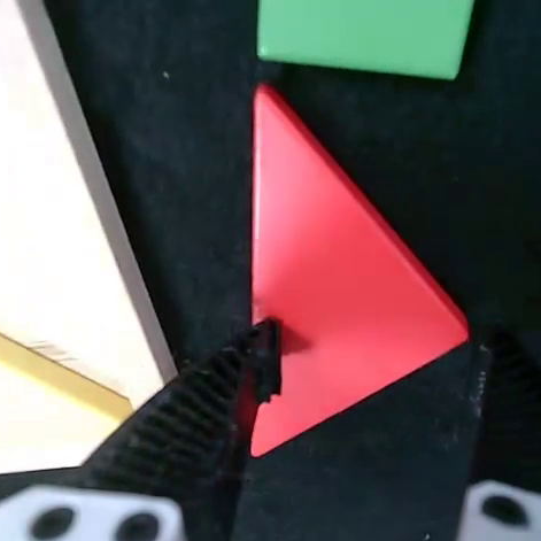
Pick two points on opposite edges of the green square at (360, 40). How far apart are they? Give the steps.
True span ≈ 3.5 cm
Edges: (257, 40), (465, 40)
Span in the image = 465 - 257 = 208 px
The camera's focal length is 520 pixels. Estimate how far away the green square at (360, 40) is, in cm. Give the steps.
Distance = focal length × true span / span in the image = 520 × 3.5 / 208 = 8.8 cm
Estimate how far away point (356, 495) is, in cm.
15.9
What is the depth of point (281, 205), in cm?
10.9
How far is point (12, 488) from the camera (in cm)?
16.1
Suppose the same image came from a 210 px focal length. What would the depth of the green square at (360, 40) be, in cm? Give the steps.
Distance = focal length × true span / span in the image = 210 × 3.5 / 208 = 3.5 cm
